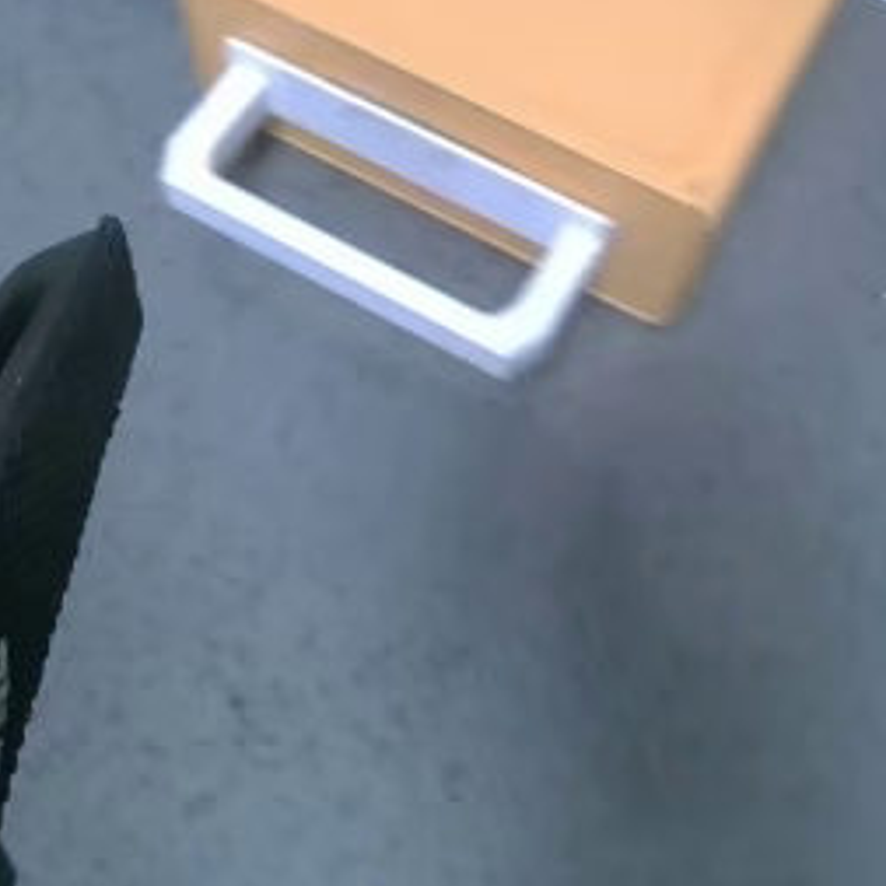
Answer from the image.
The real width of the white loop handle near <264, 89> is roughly 0.061 meters.
